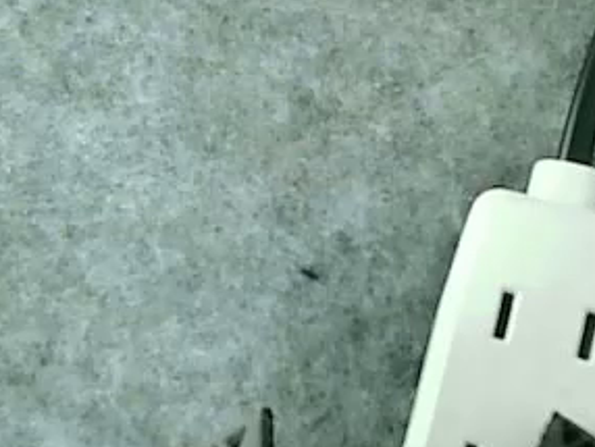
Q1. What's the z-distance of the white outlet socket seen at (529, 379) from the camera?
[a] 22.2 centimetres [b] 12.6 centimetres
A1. [b] 12.6 centimetres

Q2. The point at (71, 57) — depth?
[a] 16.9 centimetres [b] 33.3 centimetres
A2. [a] 16.9 centimetres

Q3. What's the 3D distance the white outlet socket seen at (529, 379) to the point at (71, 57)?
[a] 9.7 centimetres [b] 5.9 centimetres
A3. [a] 9.7 centimetres

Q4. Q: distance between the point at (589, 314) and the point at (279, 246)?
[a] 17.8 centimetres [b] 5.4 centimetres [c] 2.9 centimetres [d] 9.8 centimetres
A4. [b] 5.4 centimetres

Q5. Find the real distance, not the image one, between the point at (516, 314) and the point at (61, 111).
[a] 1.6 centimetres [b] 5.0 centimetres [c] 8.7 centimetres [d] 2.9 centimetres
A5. [c] 8.7 centimetres

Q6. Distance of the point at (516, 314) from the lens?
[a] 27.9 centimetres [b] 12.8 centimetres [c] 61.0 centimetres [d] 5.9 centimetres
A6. [b] 12.8 centimetres

